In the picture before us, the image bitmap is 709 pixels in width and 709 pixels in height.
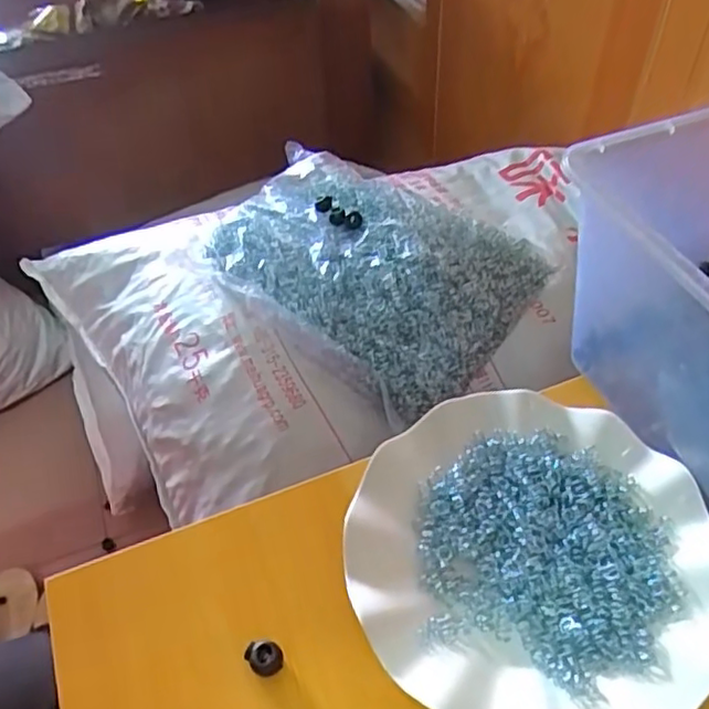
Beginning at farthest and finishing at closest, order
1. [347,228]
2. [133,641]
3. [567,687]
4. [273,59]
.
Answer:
[273,59]
[347,228]
[133,641]
[567,687]

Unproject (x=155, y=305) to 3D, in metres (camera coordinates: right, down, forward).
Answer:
(-0.175, -0.043, 0.603)

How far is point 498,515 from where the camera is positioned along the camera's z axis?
36.0 centimetres

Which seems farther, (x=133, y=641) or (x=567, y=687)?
(x=133, y=641)

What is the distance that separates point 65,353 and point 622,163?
902 millimetres

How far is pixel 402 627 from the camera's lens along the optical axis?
1.056ft

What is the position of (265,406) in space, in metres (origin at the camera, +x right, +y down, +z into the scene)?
(-0.069, 0.041, 0.533)

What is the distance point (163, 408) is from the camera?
0.56 metres

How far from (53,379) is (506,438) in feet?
2.83

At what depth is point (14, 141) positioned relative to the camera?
3.695 feet

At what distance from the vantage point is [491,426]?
15.44 inches

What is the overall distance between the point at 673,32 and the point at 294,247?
1.316ft

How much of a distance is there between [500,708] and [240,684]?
0.12 m

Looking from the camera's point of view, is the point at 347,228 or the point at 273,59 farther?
the point at 273,59

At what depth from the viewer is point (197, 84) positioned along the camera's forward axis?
1.09m

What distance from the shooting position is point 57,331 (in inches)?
42.16

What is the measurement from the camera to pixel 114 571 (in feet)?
1.21

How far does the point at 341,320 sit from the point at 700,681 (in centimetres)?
32.7

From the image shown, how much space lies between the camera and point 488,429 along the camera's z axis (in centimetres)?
39.1

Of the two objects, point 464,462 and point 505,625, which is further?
point 464,462

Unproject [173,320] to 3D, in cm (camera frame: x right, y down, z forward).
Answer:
(-15.4, -2.9, 58.4)

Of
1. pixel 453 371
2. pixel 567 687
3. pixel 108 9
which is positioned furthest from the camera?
pixel 108 9

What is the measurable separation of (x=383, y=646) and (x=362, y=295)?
283 millimetres
